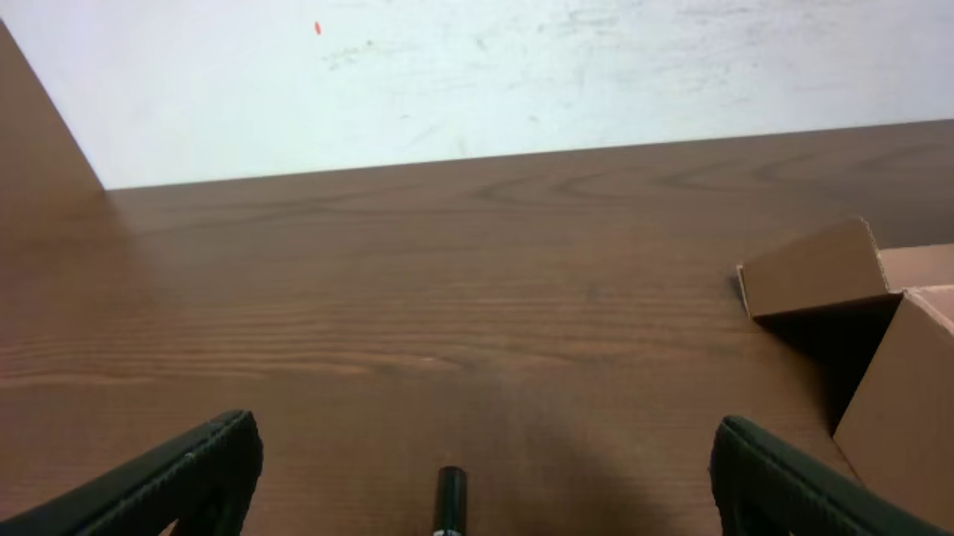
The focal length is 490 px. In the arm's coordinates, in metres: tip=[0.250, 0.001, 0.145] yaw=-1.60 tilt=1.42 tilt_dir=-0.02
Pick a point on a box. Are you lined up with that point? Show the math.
Box: at (829, 273)
Going straight down, the gripper lands: below the image
Offset right in the image ≈ 0.169 m
Offset up in the image ≈ 0.138 m
Image right, in the arm's axes = (cos(yaw), sin(yaw)) = (cos(-1.60), sin(-1.60)) = (-0.029, -1.000)
Image up, in the arm's axes = (-sin(yaw), cos(yaw)) = (1.000, -0.029)
Move = offset right × image right + offset up × image up = 0.169 × (-0.029, -1.000) + 0.138 × (1.000, -0.029) = (0.133, -0.173) m
Target = tip + move = (0.250, 0.001) + (0.133, -0.173) = (0.383, -0.172) m
Distance to move = √(0.133² + (-0.173)²) = 0.218 m
Lined up (within 0.02 m)? 0.218 ≥ 0.02, so no
